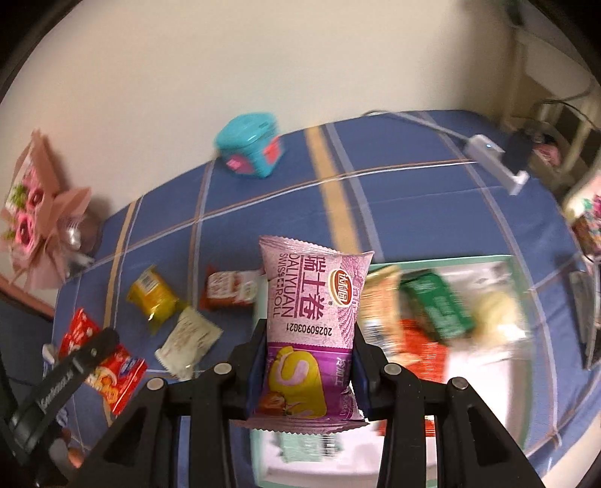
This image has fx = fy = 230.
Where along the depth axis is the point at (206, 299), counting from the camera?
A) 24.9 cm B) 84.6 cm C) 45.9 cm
A)
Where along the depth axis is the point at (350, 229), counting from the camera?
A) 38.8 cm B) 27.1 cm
B)
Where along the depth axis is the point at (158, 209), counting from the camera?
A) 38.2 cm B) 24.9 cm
A)
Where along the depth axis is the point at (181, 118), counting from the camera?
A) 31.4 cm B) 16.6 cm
A)
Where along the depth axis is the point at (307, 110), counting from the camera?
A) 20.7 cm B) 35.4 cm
B)
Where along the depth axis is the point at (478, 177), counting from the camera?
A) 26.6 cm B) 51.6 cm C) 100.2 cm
A)
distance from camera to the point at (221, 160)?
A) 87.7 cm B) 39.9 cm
B)
